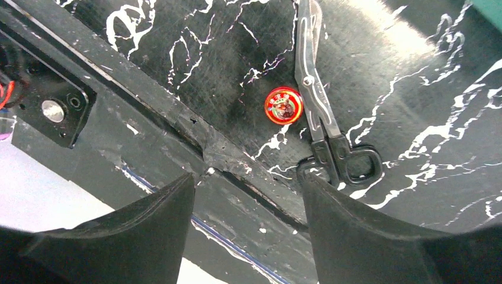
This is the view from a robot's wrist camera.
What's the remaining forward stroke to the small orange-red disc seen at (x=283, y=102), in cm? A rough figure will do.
5 centimeters
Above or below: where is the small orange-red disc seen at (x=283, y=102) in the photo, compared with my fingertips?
above
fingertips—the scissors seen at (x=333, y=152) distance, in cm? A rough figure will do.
7 centimeters
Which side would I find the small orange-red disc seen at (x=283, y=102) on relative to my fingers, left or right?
right
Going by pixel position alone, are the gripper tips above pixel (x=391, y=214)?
yes
